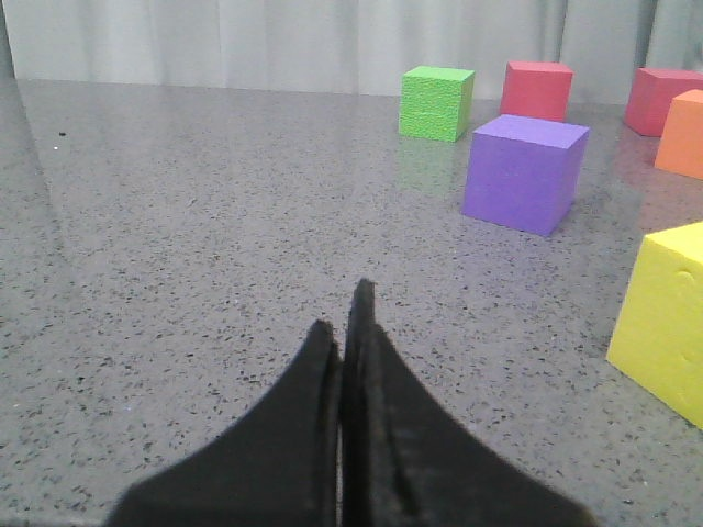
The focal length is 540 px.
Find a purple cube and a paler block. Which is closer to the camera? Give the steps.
Purple cube: at (525, 159), depth ≈ 33.7 cm
Paler block: at (435, 93), depth ≈ 52.3 cm
Compare the depths: 33.7 < 52.3
Closer to the camera: purple cube
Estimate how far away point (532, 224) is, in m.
0.350
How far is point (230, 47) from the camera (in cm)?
71.1
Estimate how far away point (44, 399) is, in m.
0.208
